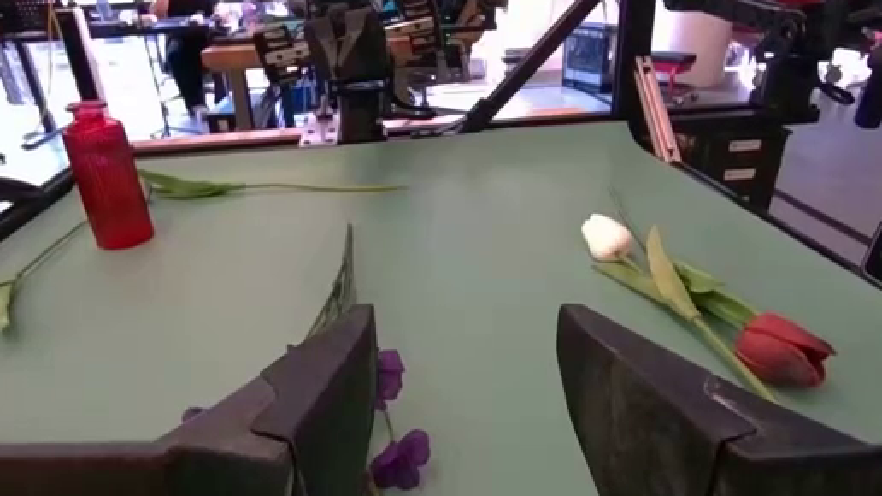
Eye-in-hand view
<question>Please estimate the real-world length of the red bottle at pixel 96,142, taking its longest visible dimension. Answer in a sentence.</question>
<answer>That's around 13.6 cm.</answer>
